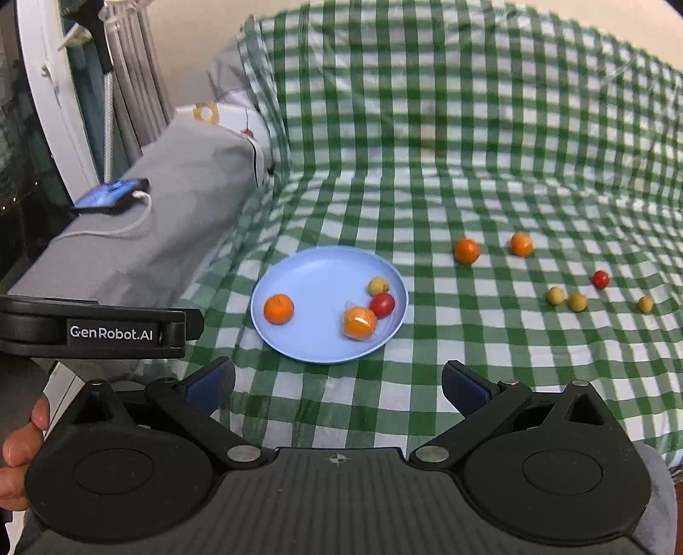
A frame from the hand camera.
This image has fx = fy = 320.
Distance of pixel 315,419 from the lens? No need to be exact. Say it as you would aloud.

Thirty centimetres.

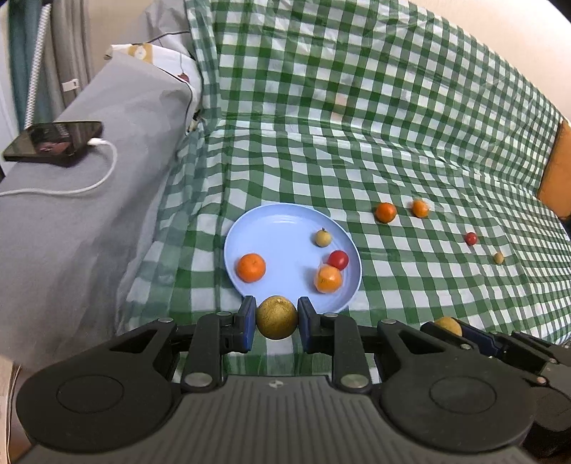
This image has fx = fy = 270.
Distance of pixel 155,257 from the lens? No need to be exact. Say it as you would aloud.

Thirty centimetres.

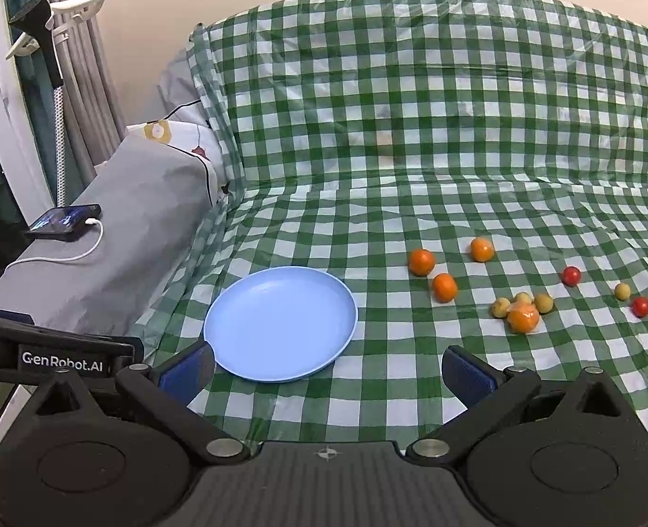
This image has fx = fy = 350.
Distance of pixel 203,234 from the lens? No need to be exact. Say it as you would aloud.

Sixty-one centimetres.

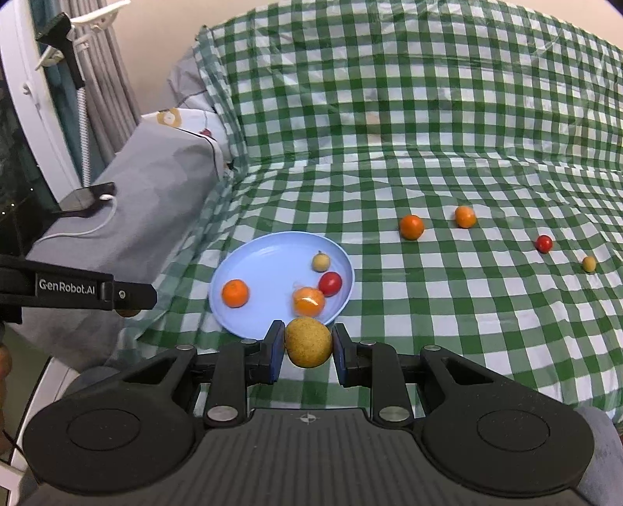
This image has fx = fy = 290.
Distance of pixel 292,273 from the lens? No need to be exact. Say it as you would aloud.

Forty-one centimetres.

